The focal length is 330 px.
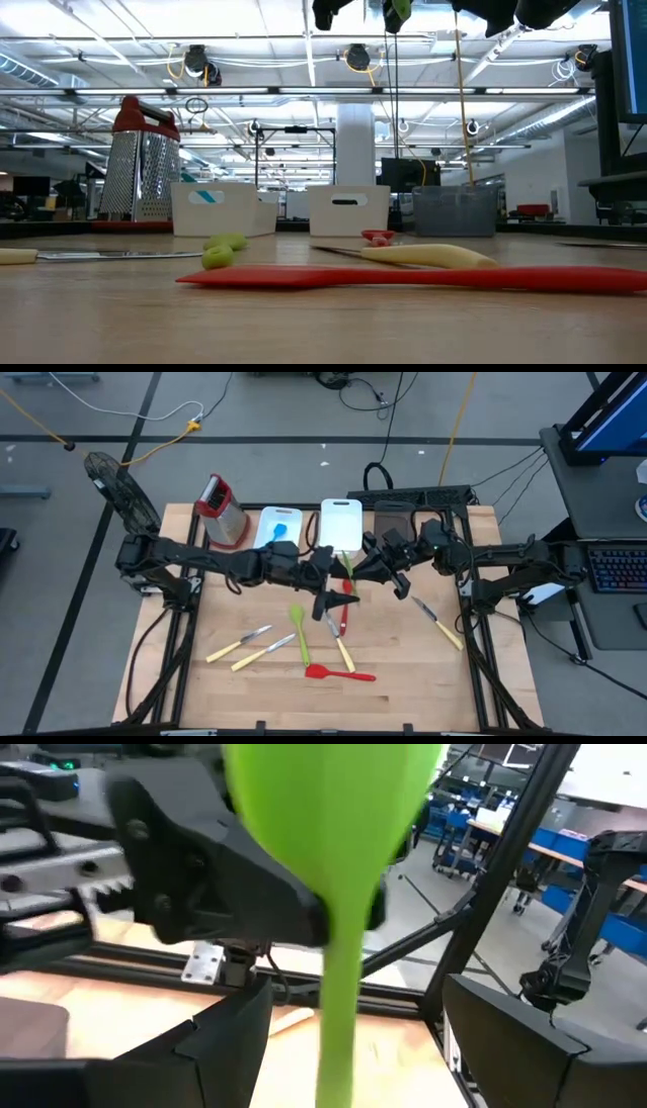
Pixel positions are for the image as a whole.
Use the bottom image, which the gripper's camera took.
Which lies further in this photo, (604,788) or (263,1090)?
(604,788)

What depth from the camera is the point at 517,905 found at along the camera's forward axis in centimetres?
435.5

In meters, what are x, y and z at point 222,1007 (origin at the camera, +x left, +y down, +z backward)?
(0.026, 0.019, -0.081)

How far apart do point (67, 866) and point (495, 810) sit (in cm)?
528.7

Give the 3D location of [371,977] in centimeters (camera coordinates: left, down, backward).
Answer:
(-9.2, 9.7, -66.0)

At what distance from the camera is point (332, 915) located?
0.074m

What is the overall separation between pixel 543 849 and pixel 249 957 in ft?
13.088

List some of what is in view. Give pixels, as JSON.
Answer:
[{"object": "green handle", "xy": [338, 1017]}]

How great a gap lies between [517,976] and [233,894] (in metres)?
3.137

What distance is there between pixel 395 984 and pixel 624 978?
389.9 centimetres

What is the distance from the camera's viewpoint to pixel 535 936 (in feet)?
12.404

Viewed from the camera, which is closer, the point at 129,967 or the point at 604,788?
the point at 129,967

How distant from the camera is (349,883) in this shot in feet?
0.229

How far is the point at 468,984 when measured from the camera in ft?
0.308

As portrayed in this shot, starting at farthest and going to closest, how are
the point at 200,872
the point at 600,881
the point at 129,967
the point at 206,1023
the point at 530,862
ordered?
the point at 530,862 → the point at 600,881 → the point at 129,967 → the point at 200,872 → the point at 206,1023

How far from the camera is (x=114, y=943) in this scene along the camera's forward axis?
0.551 m

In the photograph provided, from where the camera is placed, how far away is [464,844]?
15.766 feet

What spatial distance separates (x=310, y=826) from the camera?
0.064 m
